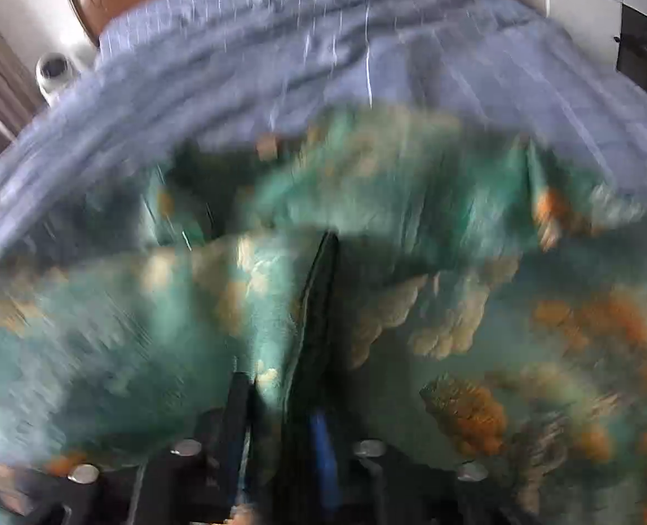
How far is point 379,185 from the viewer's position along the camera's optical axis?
16.9 centimetres

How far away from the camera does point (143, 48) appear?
0.771m

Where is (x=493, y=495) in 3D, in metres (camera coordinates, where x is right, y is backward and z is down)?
(0.041, -0.056, 0.050)

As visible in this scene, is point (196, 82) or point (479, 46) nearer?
point (479, 46)

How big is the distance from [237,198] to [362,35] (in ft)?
1.217

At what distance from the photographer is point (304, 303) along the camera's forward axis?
11.3 centimetres

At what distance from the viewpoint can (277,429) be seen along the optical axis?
0.084 metres

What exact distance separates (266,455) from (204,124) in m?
0.333

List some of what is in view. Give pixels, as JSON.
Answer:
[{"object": "garment", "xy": [182, 331]}]

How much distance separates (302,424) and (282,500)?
0.023 m

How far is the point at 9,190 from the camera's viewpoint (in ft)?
1.267

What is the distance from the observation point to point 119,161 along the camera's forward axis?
0.313 m

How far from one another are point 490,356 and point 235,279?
10.3 cm

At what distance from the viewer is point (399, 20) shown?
0.441 metres

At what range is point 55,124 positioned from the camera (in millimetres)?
544

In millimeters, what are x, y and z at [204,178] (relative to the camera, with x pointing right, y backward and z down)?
(-76, -208, -56)

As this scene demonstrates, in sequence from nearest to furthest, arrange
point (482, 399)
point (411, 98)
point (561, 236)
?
point (482, 399) → point (561, 236) → point (411, 98)

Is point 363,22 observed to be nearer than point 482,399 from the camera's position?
No
